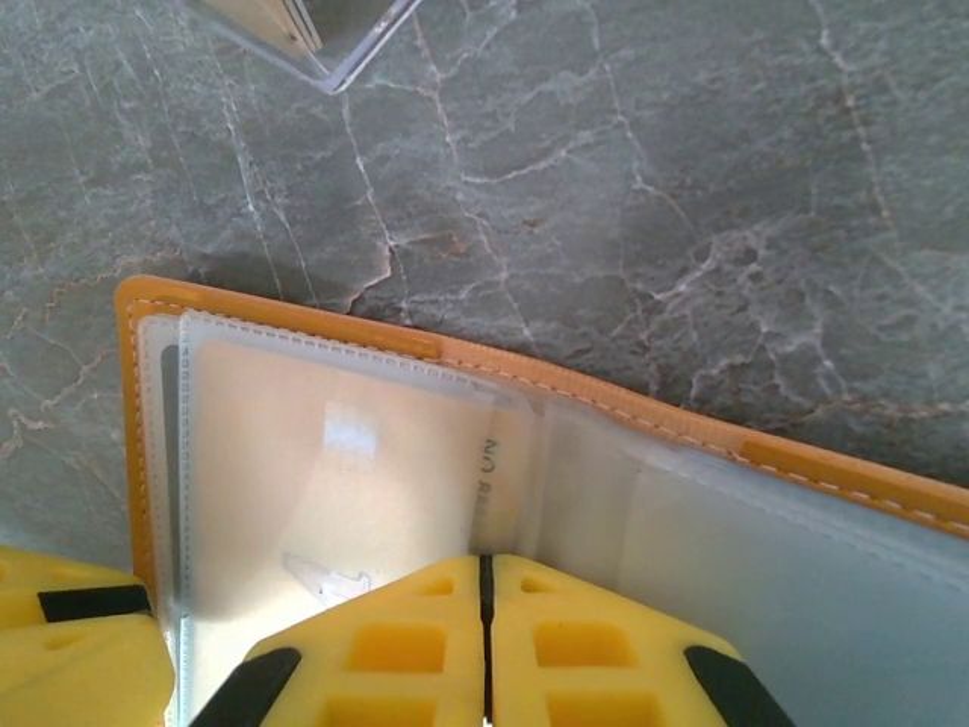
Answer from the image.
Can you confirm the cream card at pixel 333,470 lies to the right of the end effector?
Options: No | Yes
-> No
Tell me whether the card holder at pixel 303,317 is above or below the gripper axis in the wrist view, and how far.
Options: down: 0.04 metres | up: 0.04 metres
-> up: 0.04 metres
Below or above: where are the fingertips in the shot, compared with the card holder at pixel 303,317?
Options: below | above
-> below
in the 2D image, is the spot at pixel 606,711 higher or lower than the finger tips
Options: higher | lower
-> lower
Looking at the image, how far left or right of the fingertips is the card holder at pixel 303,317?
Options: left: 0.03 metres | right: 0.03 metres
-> left: 0.03 metres
